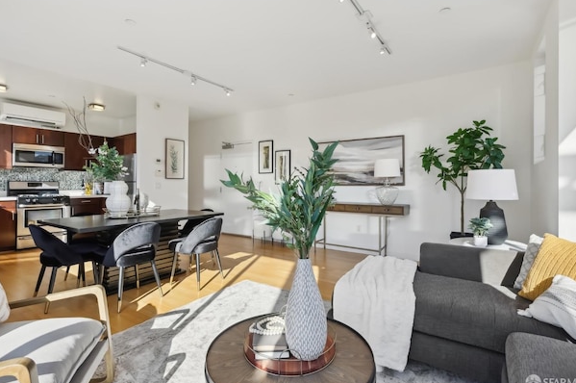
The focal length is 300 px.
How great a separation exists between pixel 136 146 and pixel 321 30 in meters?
3.89

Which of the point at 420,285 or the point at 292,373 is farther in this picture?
the point at 420,285

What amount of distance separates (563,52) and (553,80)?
0.24 metres

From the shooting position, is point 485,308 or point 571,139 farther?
point 571,139

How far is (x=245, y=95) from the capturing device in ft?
17.2

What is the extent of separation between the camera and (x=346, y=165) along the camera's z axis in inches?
205

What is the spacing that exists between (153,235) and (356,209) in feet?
9.62

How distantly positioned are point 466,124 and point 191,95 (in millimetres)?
4347

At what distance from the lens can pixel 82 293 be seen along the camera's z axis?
164cm

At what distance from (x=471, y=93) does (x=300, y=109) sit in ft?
9.14

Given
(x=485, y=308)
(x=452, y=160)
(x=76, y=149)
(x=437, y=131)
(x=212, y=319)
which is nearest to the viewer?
(x=485, y=308)

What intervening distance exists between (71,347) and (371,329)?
1557 millimetres

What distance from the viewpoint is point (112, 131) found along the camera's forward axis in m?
6.76

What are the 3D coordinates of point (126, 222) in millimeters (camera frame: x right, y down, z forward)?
(-1622, 312, 3000)

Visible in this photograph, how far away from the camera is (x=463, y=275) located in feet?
7.63

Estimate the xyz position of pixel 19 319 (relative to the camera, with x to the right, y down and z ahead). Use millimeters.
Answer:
(-2238, 1069, 2491)

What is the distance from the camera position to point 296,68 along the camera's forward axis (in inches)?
159

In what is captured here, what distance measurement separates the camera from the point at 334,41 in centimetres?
327

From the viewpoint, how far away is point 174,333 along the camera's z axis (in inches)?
90.3

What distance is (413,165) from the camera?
4.64 m

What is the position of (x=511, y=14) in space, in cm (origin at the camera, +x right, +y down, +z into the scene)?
(205, -162, 278)

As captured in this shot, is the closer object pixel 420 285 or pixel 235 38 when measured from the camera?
pixel 420 285

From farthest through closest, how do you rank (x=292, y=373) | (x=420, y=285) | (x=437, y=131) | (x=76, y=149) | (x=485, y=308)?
(x=76, y=149) → (x=437, y=131) → (x=420, y=285) → (x=485, y=308) → (x=292, y=373)
